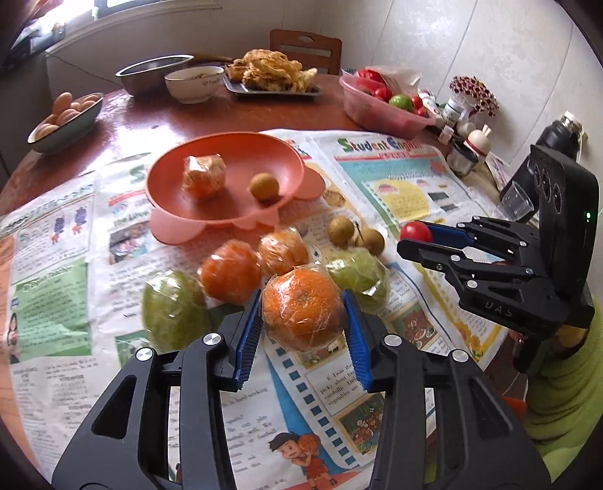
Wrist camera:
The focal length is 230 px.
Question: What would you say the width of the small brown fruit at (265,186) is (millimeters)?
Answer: about 28 millimeters

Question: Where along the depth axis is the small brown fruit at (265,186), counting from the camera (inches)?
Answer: about 8.0 inches

